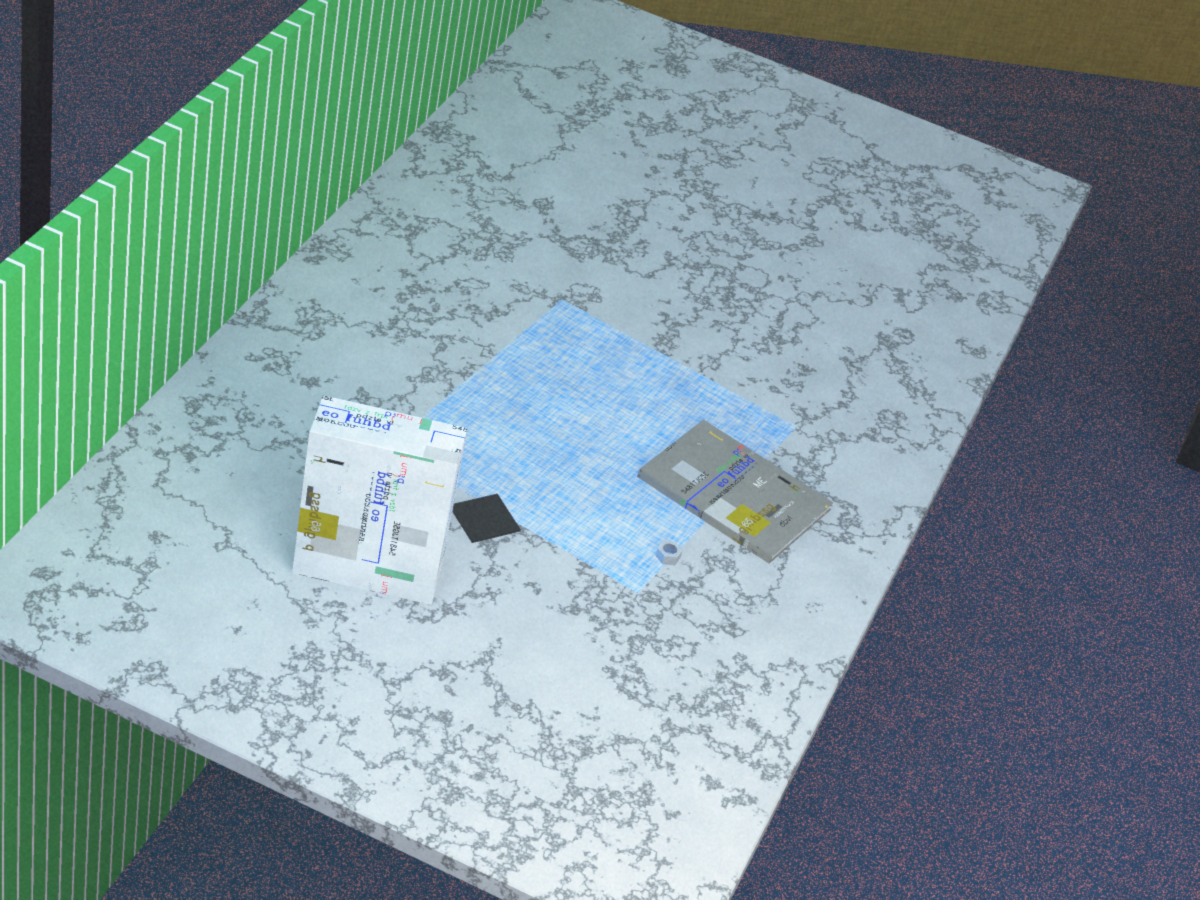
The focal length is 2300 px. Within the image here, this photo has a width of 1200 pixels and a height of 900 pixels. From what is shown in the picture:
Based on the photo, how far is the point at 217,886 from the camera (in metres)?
3.31

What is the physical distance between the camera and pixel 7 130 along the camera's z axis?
453.4cm

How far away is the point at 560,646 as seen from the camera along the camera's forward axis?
251.9cm

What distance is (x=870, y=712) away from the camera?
3.79m

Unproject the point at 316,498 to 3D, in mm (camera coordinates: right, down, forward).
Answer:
(-302, 52, 2449)

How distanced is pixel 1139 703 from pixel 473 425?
1.64m

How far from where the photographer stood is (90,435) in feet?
8.46

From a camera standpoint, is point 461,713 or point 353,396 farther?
point 353,396

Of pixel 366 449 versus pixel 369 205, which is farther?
pixel 369 205

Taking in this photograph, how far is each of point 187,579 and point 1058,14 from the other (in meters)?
3.40

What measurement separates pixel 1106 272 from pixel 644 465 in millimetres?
2359

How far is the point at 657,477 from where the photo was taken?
2730 mm

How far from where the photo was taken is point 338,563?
8.229 ft

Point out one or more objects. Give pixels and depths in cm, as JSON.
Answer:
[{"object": "tile", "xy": [485, 518], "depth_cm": 264.1}, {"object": "box", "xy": [377, 499], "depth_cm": 243.7}]

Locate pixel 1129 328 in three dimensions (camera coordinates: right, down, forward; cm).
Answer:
(108.3, -24.9, 470.3)

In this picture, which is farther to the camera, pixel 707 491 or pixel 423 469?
pixel 707 491

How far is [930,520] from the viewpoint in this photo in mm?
4161

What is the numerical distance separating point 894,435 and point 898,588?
1.17m
